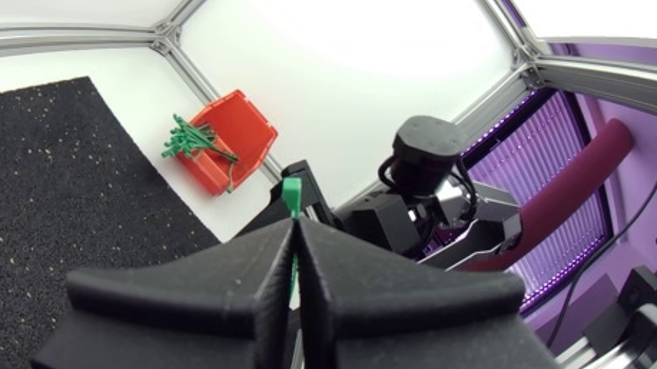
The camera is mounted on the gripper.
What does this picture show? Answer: A wrist camera view past two dark gripper fingers shows a red bin with green pieces in it, a speckled black mat, and a black and silver robot arm inside a metal-framed enclosure.
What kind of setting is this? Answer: A metal-framed robot workspace with white panels
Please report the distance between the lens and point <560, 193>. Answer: 1934 mm.
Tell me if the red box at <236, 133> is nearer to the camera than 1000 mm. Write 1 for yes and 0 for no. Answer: 1
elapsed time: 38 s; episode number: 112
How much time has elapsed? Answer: The elapsed time is 38 s.
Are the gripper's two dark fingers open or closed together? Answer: They are closed together, with their tips meeting.
